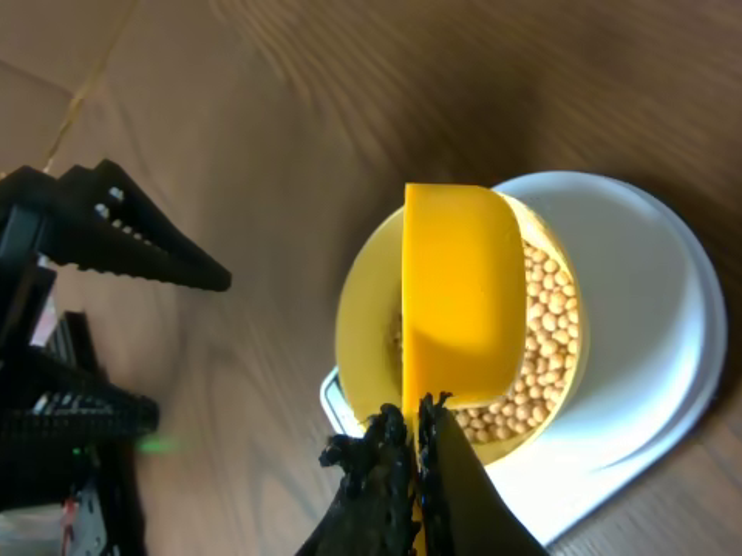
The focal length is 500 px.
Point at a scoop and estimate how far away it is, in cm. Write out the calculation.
Location: (462, 252)
Opposite edges: (462, 405), (464, 186)
Span in the image = sqrt((464 - 462)**2 + (405 - 186)**2) = 219 px
True span ~ 5.6 cm
Depth = focal length * true span / span in the image = 500 * 5.6 / 219 = 12.8 cm
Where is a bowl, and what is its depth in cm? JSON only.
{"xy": [367, 354], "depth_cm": 22.8}
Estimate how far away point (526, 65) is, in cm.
30.8
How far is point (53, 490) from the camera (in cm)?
45.9
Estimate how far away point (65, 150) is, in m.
0.774
